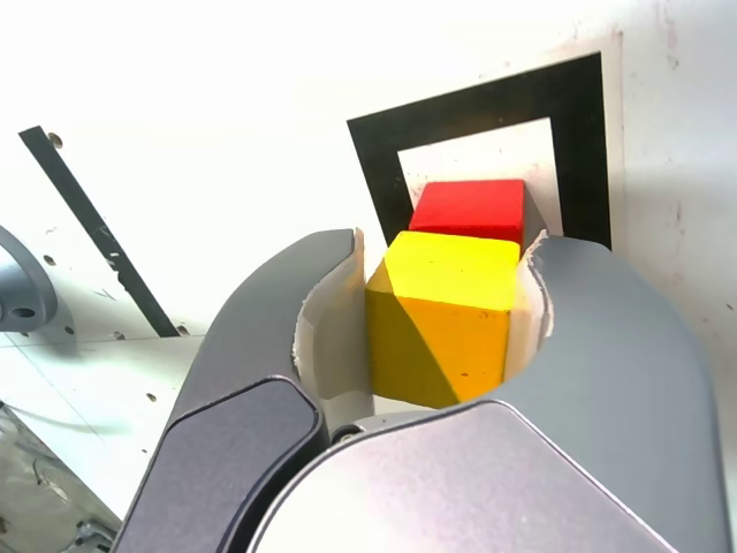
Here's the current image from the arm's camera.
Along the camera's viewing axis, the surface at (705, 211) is 17.1 cm out.
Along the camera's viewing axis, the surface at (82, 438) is 46.3 cm out.
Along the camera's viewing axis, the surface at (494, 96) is 17.0 cm out.
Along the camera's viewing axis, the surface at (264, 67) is 18.9 cm out.
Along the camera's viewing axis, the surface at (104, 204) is 26.2 cm out.
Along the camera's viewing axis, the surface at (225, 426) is 6.8 cm out.
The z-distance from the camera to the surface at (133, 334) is 32.8 cm.
